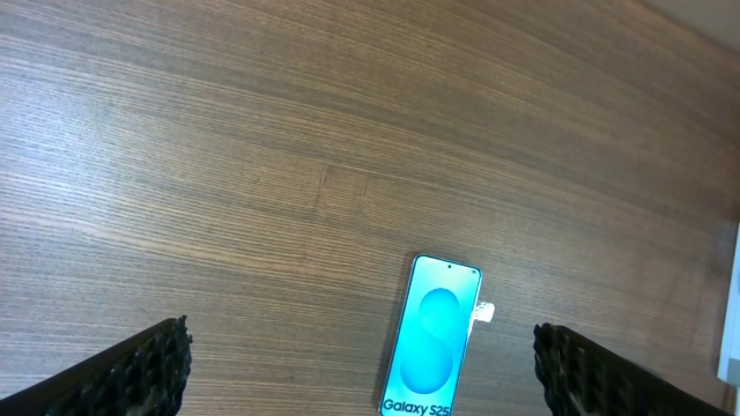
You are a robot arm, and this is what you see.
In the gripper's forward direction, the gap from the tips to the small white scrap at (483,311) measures 21.1 cm.
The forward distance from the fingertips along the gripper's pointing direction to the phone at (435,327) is 18.5 cm.
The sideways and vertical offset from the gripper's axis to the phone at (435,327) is 5.9 cm right and 17.1 cm down.
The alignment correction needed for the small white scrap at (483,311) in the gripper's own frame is 11.0 cm right and 17.6 cm down.
